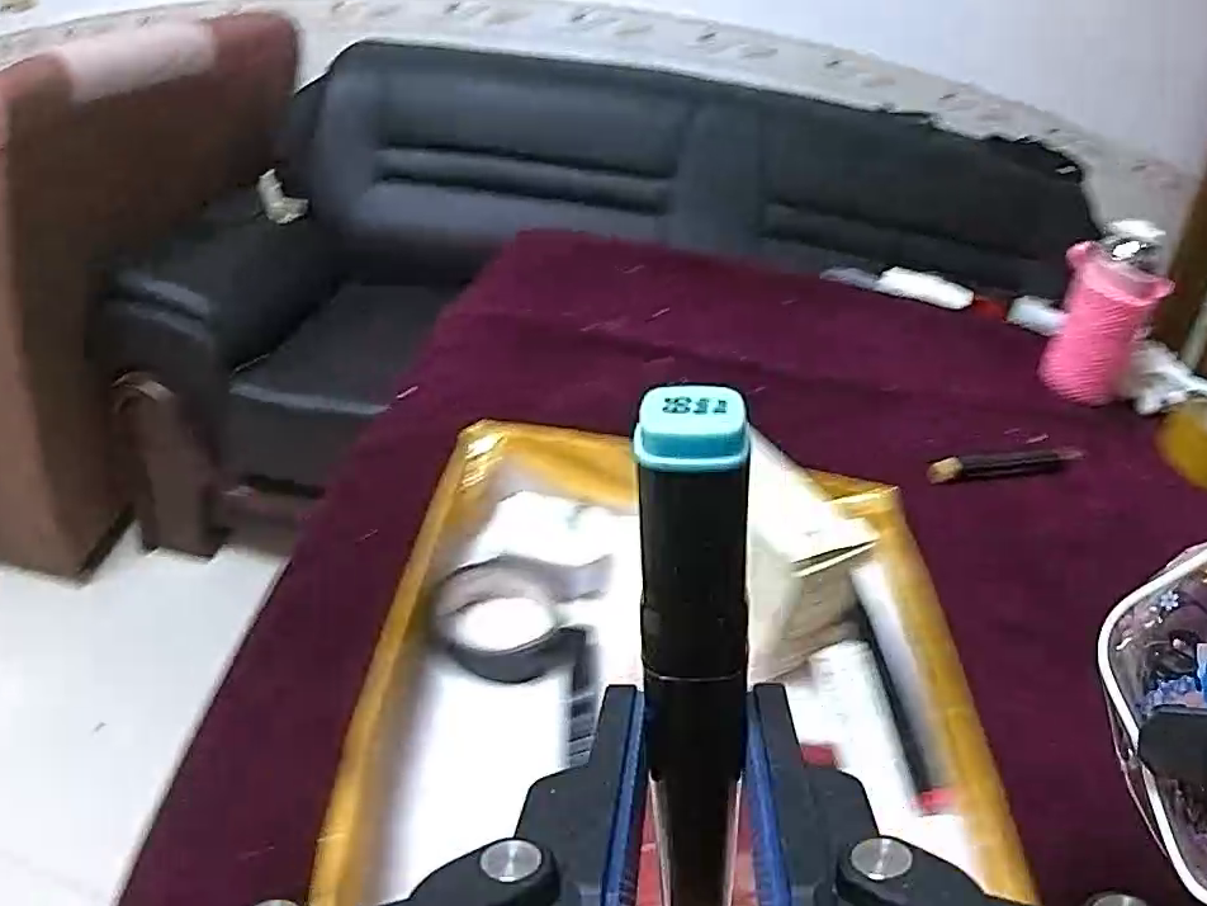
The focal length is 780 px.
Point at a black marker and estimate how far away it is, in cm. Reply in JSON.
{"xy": [691, 655], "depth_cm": 10.6}
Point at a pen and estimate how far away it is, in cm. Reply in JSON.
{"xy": [1006, 461], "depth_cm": 54.2}
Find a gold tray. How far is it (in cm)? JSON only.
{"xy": [397, 642], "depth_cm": 26.6}
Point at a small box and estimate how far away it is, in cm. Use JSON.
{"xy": [809, 585], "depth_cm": 31.0}
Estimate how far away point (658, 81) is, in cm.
144.4
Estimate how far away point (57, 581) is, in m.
1.11
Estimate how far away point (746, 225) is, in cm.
149.1
